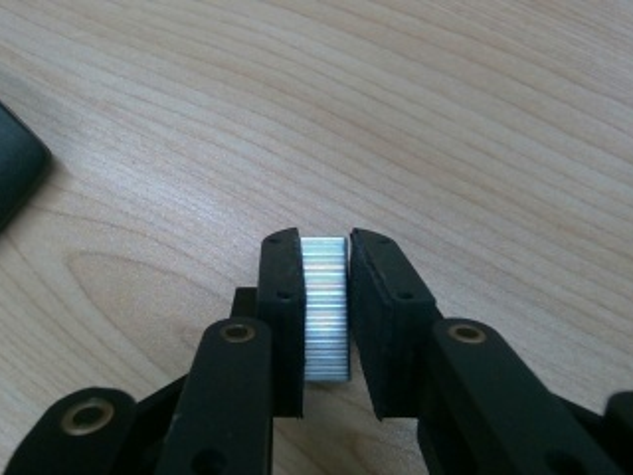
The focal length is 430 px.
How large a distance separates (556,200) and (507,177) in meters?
0.01

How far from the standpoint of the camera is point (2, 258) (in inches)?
4.54

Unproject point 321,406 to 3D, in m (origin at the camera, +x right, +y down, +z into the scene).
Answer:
(0.001, 0.043, 0.109)

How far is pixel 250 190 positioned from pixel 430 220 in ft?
0.17

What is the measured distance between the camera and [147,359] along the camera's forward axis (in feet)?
0.36

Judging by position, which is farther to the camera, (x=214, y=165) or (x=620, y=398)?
(x=214, y=165)

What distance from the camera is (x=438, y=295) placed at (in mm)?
119

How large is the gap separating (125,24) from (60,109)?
37 mm

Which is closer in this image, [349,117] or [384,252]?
[384,252]

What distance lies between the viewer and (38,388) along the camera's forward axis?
0.11 metres

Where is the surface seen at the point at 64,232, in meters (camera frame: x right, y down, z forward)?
(-0.072, -0.001, 0.118)

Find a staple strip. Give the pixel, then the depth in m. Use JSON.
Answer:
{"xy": [325, 305], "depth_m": 0.093}

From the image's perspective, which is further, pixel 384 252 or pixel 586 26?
pixel 586 26

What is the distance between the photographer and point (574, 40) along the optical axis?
0.481ft

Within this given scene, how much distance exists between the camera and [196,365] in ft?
0.20

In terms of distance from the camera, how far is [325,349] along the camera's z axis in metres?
0.09

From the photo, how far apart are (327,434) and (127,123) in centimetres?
10.7

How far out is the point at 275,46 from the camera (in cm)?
14.1
